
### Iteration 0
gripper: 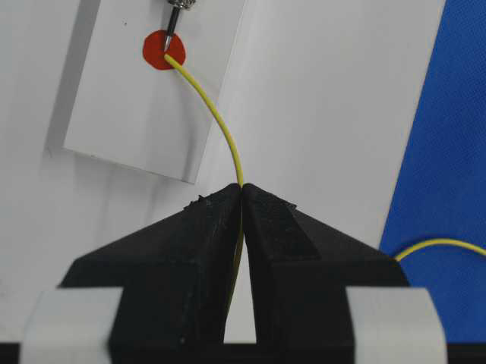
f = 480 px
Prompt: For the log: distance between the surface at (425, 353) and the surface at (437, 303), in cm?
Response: ~19.9cm

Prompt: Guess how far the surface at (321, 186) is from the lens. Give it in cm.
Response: ~22.1cm


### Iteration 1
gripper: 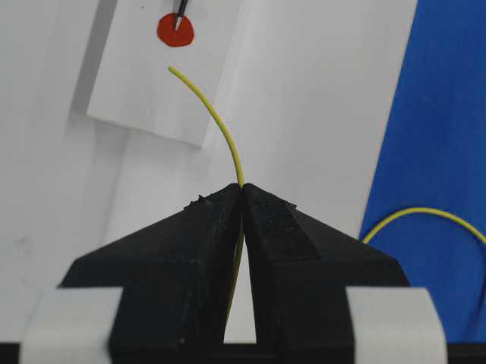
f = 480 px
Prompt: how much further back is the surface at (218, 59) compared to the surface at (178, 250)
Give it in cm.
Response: ~13.9cm

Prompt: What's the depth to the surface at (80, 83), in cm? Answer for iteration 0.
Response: ~18.8cm


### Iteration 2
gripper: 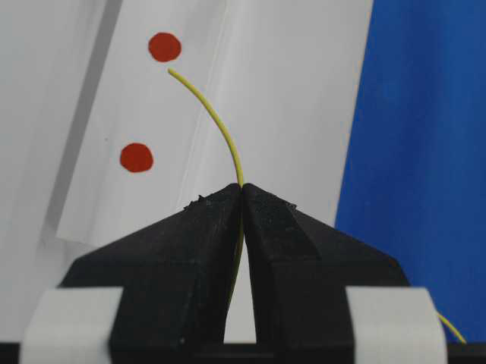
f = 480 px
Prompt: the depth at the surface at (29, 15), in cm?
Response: ~26.5cm

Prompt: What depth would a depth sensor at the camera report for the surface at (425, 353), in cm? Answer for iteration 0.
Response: ~6.2cm


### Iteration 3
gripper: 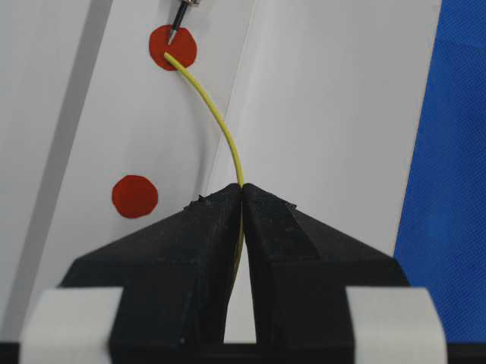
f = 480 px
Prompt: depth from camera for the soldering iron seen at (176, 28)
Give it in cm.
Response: ~17.8cm

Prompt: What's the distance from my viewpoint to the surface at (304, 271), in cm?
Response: ~7.4cm

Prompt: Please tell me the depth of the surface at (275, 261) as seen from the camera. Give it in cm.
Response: ~8.1cm

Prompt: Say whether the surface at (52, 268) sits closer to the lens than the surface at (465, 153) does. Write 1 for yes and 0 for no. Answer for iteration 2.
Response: 1

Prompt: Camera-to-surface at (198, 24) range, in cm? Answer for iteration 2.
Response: ~25.5cm

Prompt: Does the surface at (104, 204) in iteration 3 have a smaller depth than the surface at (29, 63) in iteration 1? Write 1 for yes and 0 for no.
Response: 1

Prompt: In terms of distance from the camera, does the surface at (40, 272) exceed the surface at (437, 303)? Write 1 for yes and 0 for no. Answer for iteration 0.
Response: 0

